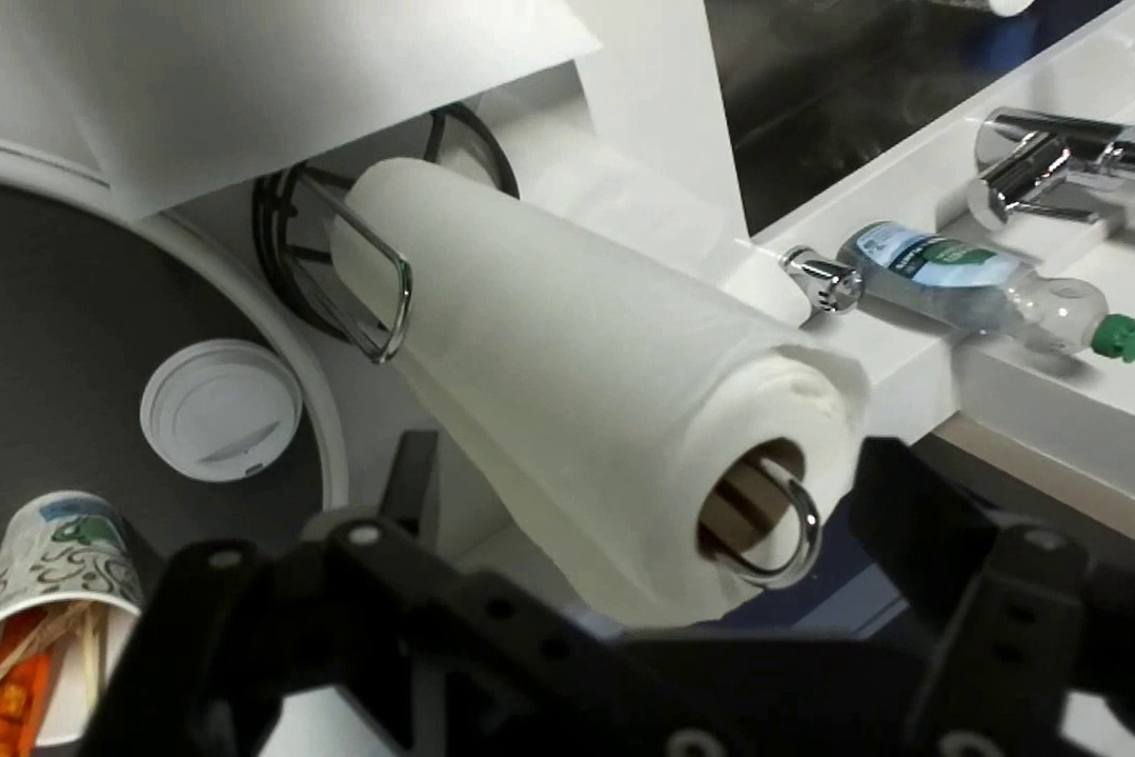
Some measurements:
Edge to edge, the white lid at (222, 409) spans 0.090 meters.
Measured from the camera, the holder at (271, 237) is 0.447 meters away.
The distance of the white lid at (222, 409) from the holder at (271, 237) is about 0.105 meters.
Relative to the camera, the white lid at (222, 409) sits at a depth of 0.454 meters.
